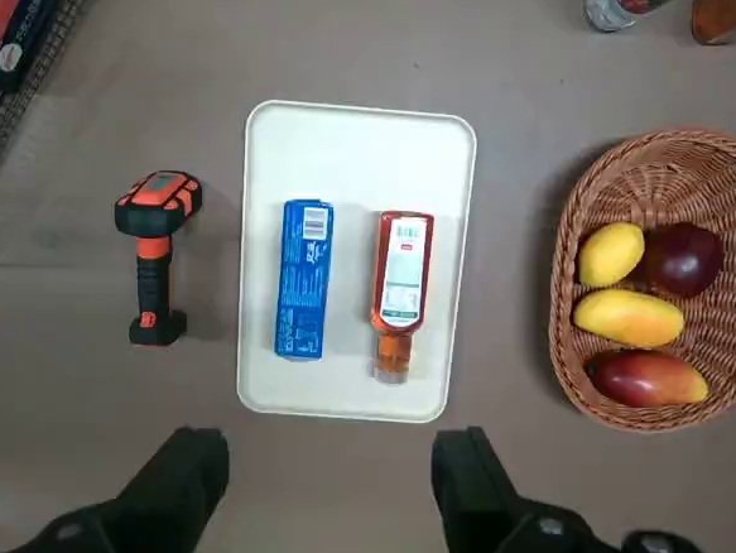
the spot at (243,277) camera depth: 59 centimeters
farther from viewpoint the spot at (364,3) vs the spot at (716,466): The spot at (716,466)
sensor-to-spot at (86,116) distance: 56 centimeters
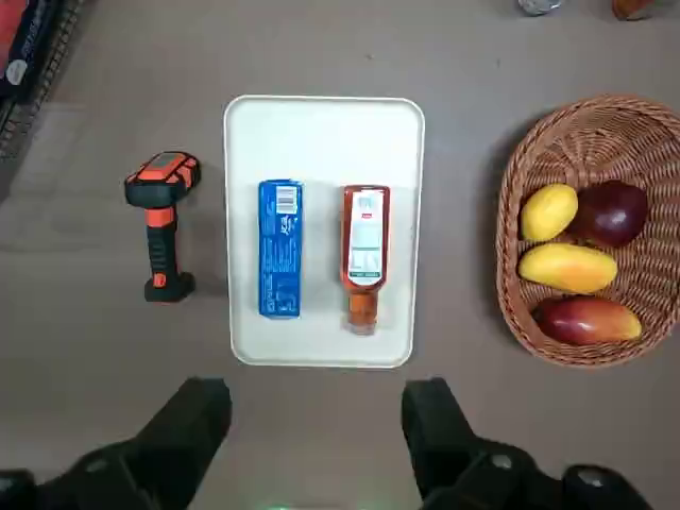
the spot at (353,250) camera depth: 52 centimeters
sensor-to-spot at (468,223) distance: 57 centimeters
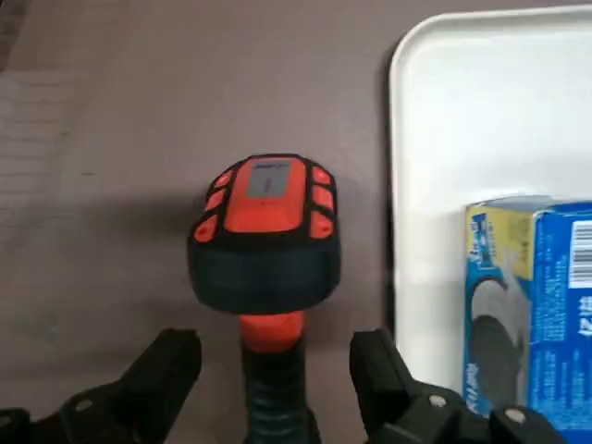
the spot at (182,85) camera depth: 22 centimeters
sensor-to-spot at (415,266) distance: 23 centimeters
